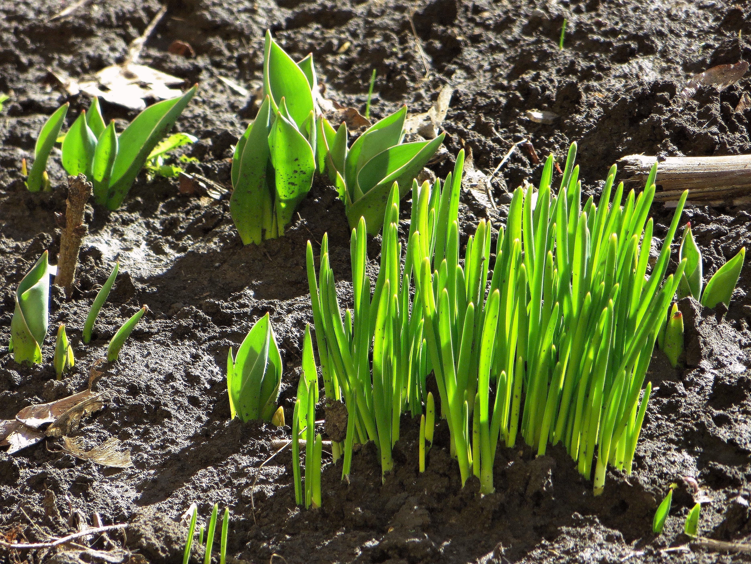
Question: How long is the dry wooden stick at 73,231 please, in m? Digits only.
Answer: 0.069

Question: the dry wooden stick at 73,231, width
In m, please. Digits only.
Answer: 0.012

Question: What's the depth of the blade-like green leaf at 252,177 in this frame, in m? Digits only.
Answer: 0.640

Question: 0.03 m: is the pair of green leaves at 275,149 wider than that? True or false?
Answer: True

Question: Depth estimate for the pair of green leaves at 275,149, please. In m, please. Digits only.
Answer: 0.622

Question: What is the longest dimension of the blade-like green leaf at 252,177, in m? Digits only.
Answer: 0.090

